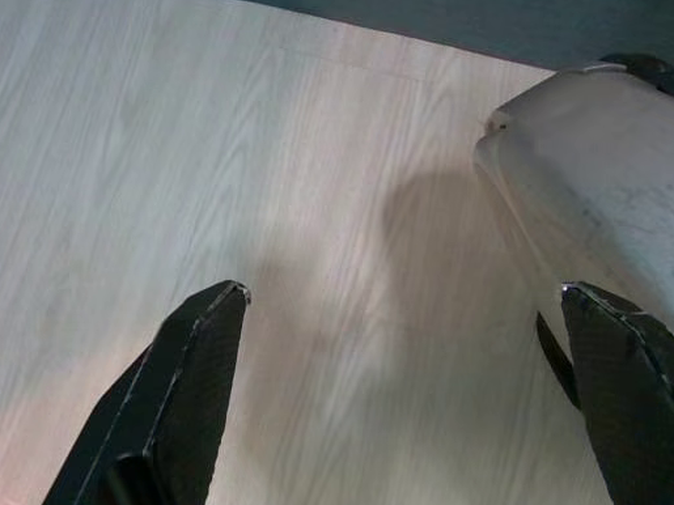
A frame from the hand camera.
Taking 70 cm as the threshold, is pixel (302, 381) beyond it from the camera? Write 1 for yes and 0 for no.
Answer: 0
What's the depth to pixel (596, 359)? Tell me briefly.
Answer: Its depth is about 9.4 cm.
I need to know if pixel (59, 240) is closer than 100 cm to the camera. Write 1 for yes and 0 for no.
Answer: 1
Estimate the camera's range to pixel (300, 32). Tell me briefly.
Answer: It's about 56.9 cm away.
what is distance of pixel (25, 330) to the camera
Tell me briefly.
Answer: Somewhere near 54.5 cm.
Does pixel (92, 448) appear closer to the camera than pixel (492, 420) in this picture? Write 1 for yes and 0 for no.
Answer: 1
